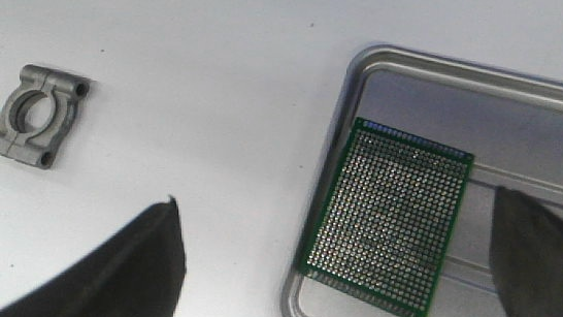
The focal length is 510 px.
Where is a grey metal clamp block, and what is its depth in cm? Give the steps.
Location: (26, 144)
Endpoints: (16, 159), (59, 71)
Apparent size = √((59 - 16)² + (159 - 71)²) = 98 px
Physical size ≈ 5.2 cm
Depth = focal length · physical size / apparent size = 510 · 5.2 / 98 = 27.1 cm
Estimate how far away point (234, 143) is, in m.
0.269
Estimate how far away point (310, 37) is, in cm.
28.4
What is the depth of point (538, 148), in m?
0.241
